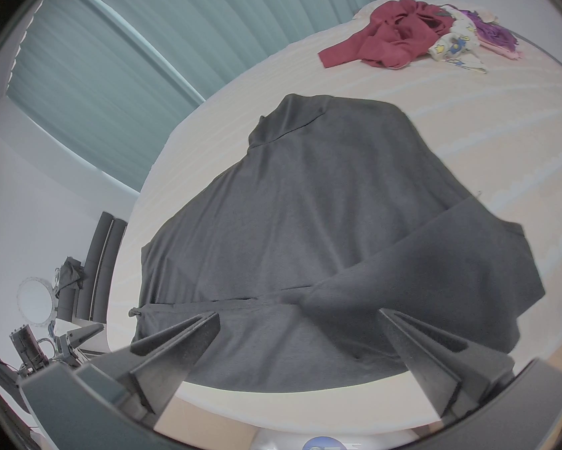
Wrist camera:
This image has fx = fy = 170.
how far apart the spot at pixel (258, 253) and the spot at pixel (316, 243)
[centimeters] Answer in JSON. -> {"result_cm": 7.2}
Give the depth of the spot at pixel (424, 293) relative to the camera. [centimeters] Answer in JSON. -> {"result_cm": 10.2}
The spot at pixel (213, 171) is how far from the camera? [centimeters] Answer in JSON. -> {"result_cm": 36.7}
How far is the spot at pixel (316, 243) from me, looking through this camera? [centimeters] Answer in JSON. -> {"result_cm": 17.0}
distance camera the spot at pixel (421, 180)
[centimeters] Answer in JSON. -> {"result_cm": 13.6}
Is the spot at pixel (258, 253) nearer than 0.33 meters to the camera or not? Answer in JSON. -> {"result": true}
